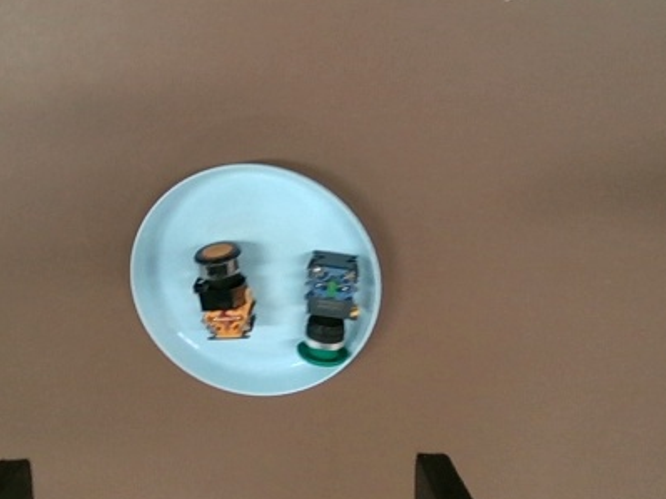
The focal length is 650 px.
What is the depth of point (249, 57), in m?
0.433
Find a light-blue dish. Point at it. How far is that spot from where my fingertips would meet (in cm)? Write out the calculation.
Where the fingertips would meet: pixel (228, 468), depth ≈ 16.4 cm
Light-blue dish: pixel (261, 207), depth ≈ 46.4 cm
Forward = object depth − fingertip depth = 46.4 − 16.4 = 30.0 cm
Right of the fingertips ≈ 0.5 cm
Down from the fingertips ≈ -7.4 cm
Distance = √(forward² + right² + down²) = √(30.0² + 0.5² + (-7.4)²) = 30.9 cm
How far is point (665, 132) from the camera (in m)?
0.410
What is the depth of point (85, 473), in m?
0.571
